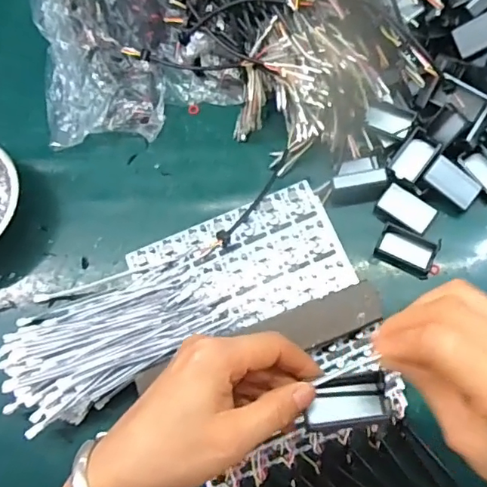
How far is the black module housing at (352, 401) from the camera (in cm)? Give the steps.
Edges: (304, 414), (386, 399)
True size: about 5.2 cm
Size in the image = sqrt((386 - 304)^2 + (414 - 399)^2) = 83 px
Focal length: about 520 px
Depth = focal length * true size / size in the image = 520 * 5.2 / 83 = 32.6 cm
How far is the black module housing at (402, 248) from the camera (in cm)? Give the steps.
Edges: (375, 246), (434, 272)
True size: about 6.0 cm
Size in the image = sqrt((434 - 375)^2 + (272 - 246)^2) = 64 px
Depth = focal length * true size / size in the image = 520 * 6.0 / 64 = 48.8 cm
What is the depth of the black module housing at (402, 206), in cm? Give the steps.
Edges: (381, 194), (430, 225)
True size: about 5.3 cm
Size in the image = sqrt((430 - 381)^2 + (225 - 194)^2) = 58 px
Depth = focal length * true size / size in the image = 520 * 5.3 / 58 = 47.5 cm
